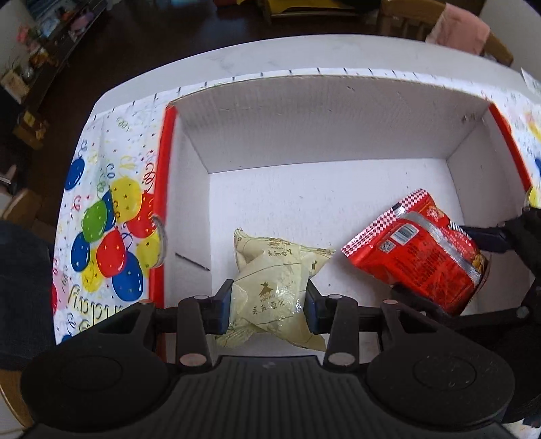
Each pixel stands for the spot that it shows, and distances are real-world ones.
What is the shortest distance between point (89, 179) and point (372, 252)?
1.113ft

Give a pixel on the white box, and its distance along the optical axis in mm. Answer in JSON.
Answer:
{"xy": [304, 111], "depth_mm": 182}

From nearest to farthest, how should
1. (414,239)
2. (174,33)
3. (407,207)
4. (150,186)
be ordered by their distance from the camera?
(414,239)
(407,207)
(150,186)
(174,33)

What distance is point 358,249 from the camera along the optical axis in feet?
0.605

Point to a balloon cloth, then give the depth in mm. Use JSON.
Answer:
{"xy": [105, 230], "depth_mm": 246}

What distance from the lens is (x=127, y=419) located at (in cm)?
3.5

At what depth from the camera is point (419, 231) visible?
16.7 centimetres

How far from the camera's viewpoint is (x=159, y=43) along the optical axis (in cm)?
152.4

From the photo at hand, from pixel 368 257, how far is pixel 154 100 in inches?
13.06

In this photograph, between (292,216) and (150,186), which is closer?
(292,216)

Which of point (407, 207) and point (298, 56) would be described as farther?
point (298, 56)

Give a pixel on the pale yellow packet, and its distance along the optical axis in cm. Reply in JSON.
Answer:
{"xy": [271, 287], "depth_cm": 13.0}

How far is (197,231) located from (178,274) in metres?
0.058

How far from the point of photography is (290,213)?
0.771 feet

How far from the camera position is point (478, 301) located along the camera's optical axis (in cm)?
18.7

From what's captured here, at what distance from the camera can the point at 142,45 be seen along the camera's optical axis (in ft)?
5.094

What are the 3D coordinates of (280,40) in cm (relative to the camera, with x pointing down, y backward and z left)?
(-29.2, -32.2, -2.0)

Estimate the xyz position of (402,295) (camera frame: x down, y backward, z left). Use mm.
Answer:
(47, -149, -91)

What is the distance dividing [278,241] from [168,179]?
7.7 centimetres

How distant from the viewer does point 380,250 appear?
0.174 meters
